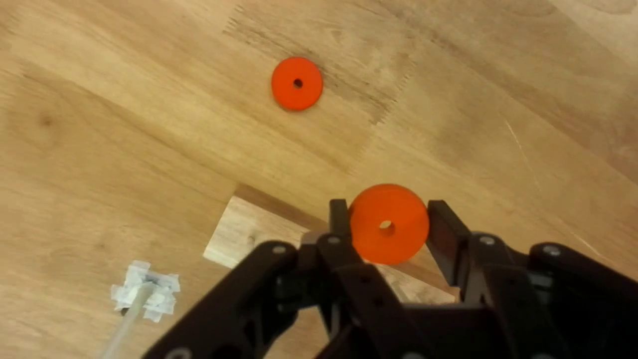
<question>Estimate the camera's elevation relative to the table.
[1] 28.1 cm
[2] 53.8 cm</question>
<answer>1</answer>
